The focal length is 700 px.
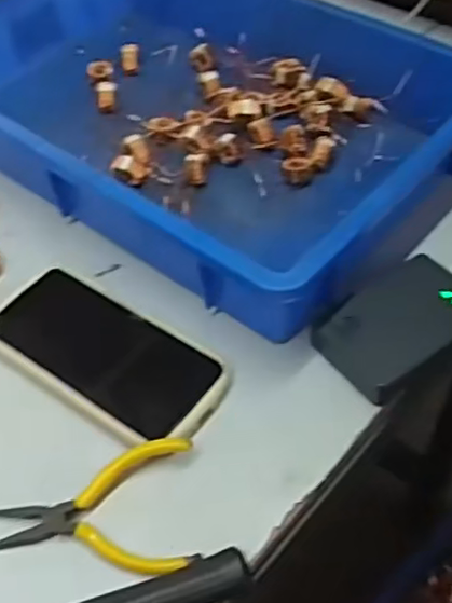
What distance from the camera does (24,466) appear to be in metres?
0.42

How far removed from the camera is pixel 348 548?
1.00 meters

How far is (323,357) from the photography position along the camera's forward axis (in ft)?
1.51

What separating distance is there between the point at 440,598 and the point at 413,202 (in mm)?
728

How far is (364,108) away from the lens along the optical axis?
577 millimetres

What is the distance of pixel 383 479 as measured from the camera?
1.00 m

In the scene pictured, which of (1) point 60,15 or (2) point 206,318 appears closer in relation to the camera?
(2) point 206,318

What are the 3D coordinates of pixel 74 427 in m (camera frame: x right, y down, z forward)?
(-0.094, 0.078, 0.435)

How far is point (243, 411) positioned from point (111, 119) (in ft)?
1.09

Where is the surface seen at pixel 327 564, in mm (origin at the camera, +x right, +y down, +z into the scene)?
(145, 376, 995)

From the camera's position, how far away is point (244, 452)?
41.7cm

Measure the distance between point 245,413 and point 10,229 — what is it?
246mm

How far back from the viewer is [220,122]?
59.1cm

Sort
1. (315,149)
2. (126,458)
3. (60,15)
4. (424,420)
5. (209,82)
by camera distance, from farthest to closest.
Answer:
(424,420) → (60,15) → (209,82) → (315,149) → (126,458)

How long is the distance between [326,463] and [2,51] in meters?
0.49

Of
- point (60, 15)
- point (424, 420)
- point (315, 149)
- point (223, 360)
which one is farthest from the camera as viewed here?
point (424, 420)

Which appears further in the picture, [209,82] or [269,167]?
[209,82]

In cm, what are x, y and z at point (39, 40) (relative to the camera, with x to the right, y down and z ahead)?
(-18.2, -25.4, 68.7)

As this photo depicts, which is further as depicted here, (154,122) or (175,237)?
(154,122)

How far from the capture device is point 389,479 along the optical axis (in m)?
1.00

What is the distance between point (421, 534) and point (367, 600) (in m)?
0.12

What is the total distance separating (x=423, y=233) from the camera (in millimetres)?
497

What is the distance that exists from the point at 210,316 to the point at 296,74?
23.5 centimetres
